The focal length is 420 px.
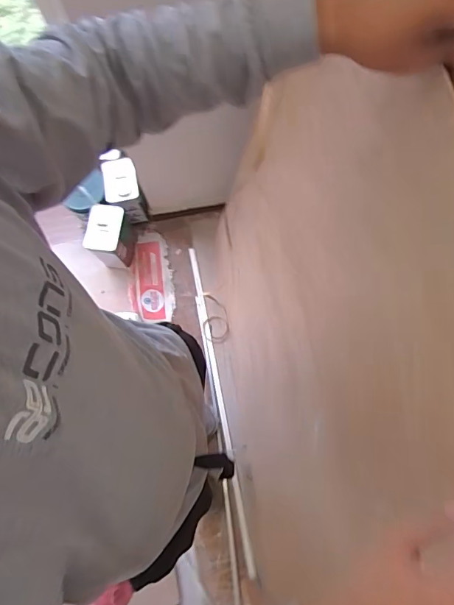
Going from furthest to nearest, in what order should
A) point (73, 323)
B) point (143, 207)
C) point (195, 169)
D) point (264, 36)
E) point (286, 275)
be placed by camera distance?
point (143, 207) > point (195, 169) > point (286, 275) > point (264, 36) > point (73, 323)

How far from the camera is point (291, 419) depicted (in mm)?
1392

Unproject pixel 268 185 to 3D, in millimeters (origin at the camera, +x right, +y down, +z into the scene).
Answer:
(85, -241, 857)

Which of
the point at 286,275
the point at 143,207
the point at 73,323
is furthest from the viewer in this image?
the point at 143,207

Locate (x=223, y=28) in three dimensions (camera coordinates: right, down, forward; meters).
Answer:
(-0.003, -0.238, 0.362)

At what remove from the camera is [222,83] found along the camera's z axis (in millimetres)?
403

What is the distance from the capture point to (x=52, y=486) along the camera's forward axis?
298mm

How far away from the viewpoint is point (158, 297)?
59.25 inches

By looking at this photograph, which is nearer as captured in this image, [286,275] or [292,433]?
[286,275]

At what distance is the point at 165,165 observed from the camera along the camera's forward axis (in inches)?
50.04

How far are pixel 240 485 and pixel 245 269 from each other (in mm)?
708

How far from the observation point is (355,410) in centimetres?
131.1

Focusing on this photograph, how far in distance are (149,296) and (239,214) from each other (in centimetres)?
47.1

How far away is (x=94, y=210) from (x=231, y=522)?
1.084 meters

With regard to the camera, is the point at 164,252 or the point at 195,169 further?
the point at 164,252

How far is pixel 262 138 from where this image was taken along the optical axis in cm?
81.9

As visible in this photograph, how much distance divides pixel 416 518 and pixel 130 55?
0.484 m

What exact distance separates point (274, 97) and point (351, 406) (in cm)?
96.1

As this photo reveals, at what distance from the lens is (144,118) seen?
0.433 meters

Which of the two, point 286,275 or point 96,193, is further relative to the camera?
point 96,193

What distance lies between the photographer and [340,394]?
4.412 ft

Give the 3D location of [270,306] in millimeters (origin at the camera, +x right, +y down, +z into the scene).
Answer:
(146, 14, 1412)

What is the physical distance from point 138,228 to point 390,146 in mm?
1201
